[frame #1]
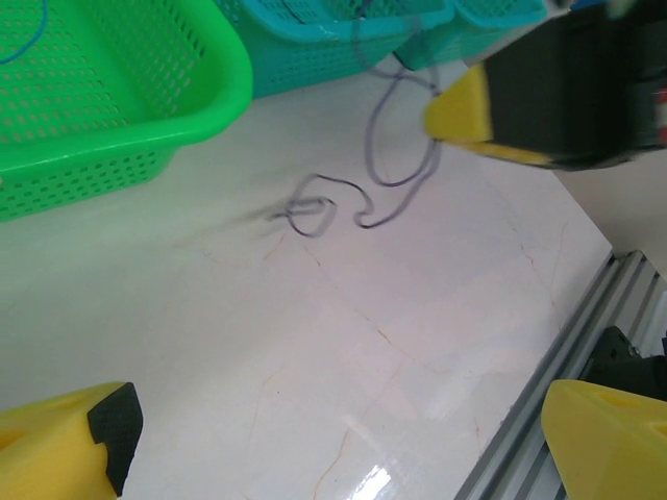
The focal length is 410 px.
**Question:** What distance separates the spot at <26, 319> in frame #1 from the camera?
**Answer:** 215 millimeters

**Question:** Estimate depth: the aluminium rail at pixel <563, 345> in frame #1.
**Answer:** 423 millimeters

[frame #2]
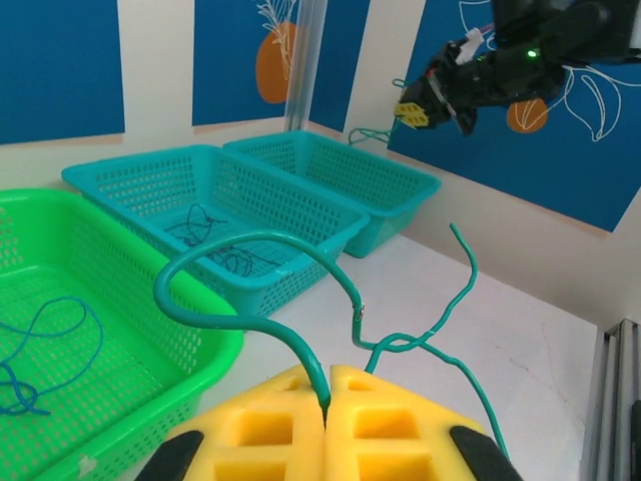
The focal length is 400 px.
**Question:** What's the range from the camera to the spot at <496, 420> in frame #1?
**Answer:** 335 millimeters

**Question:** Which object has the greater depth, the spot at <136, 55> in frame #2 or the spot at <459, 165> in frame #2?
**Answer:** The spot at <459, 165> in frame #2

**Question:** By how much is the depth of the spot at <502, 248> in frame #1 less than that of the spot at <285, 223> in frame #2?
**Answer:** 181 millimeters

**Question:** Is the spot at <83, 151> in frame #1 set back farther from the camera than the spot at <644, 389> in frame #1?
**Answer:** No

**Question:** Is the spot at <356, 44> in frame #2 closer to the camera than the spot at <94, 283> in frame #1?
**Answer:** No

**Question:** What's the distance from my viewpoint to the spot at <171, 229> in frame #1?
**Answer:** 276 millimeters

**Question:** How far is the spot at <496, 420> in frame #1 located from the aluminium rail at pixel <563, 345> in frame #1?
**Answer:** 142 millimeters

